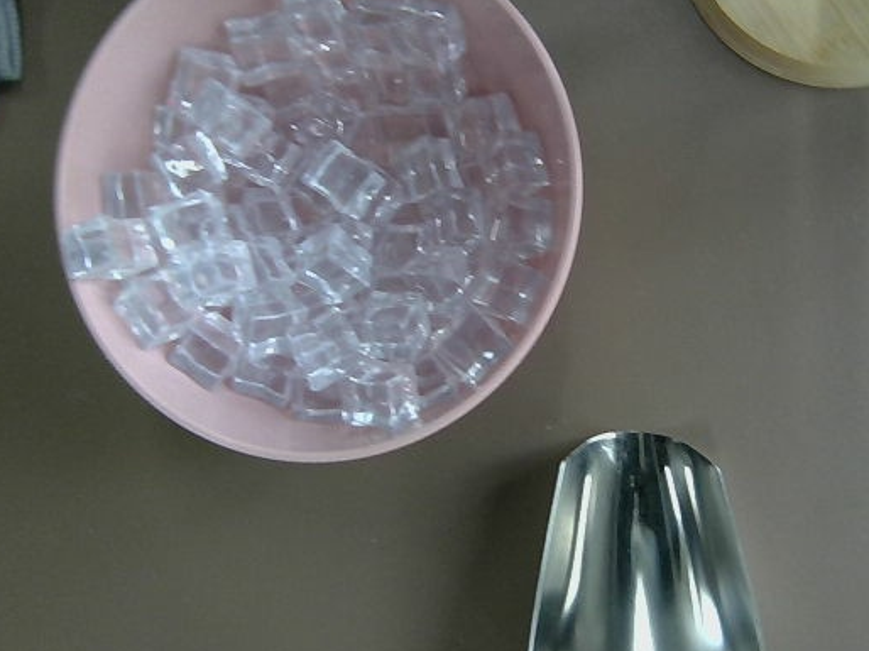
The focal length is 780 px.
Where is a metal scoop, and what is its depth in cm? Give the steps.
Pixel: (644, 633)
Endpoints: (540, 579), (746, 579)
Apparent size = 746 − 540 = 206 px
Physical size ≈ 8.7 cm
Depth = focal length × physical size / apparent size = 780 × 8.7 / 206 = 32.9 cm
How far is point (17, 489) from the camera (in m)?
0.390
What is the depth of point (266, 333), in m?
0.318
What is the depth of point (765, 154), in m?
0.364
